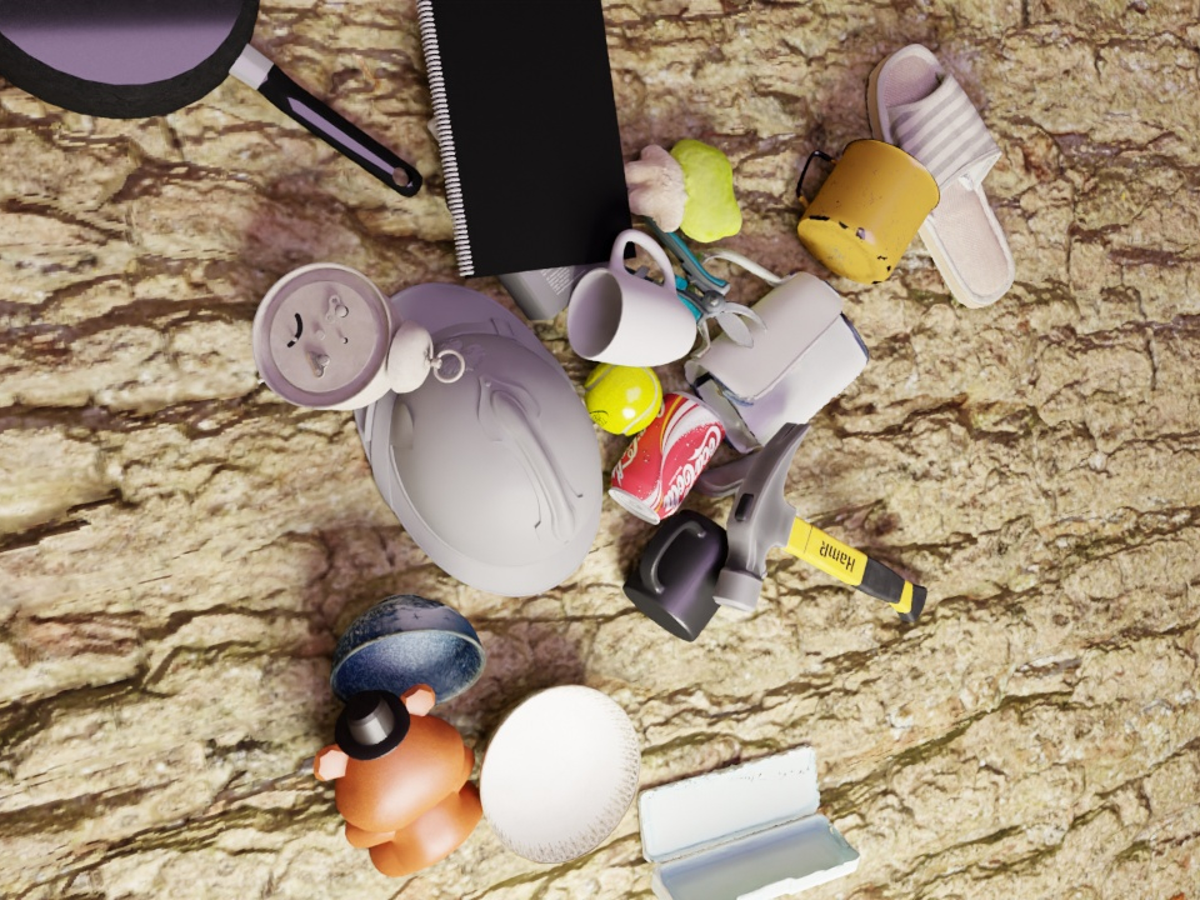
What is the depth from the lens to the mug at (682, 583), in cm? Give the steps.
Edge pixels: (716, 523), (651, 620)
Physical size across the view ≈ 9.9 cm
Apparent size = sqrt((716 - 651)^2 + (620 - 523)^2) = 117 px
Focal length ≈ 1150 px
Distance = focal length * physical size / apparent size = 1150 * 9.9 / 117 = 97.3 cm
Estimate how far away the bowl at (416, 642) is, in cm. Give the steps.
Edge pixels: (333, 654), (484, 654)
Physical size across the view ≈ 11.6 cm
Apparent size = 484 - 333 = 151 px
Distance = focal length * physical size / apparent size = 1150 * 11.6 / 151 = 88.3 cm
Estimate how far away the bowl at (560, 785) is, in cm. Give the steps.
Edge pixels: (560, 685), (560, 863)
Physical size across the view ≈ 14.7 cm
Apparent size = 863 - 685 = 178 px
Distance = focal length * physical size / apparent size = 1150 * 14.7 / 178 = 95.0 cm
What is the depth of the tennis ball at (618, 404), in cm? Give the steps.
Edge pixels: (583, 399), (663, 399)
Physical size across the view ≈ 6.7 cm
Apparent size = 663 - 583 = 80 px
Distance = focal length * physical size / apparent size = 1150 * 6.7 / 80 = 96.3 cm
